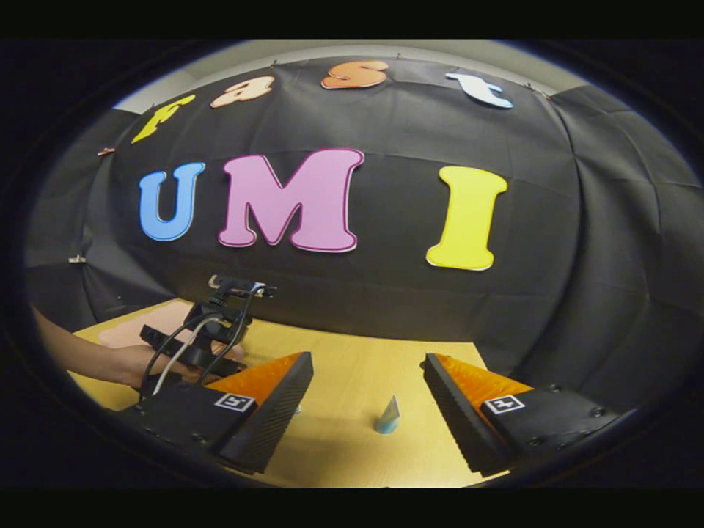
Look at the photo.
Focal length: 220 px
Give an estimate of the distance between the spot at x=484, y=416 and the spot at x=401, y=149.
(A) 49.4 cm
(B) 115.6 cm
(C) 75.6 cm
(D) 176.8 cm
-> A
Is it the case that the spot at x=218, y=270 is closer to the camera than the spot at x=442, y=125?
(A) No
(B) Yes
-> A
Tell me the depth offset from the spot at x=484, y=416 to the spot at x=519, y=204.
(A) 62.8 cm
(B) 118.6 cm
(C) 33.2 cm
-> C
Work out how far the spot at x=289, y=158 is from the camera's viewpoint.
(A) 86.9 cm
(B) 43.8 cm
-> B
